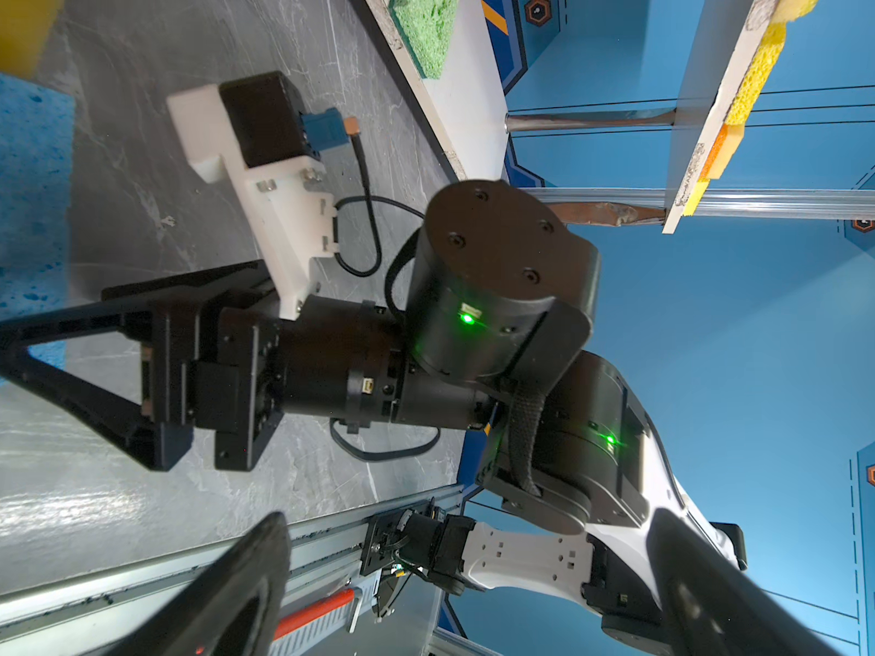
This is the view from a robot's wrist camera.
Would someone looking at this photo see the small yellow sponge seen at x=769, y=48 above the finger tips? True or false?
True

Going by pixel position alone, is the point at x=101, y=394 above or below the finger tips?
Above

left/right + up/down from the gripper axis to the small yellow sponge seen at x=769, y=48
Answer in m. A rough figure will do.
0.23 m to the right; 0.13 m up

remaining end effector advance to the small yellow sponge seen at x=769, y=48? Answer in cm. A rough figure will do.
26 cm

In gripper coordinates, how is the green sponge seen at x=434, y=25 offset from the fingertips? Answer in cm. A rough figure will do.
3 cm to the left; 16 cm up; 36 cm forward

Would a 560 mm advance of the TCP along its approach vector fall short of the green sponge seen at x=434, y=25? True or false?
False

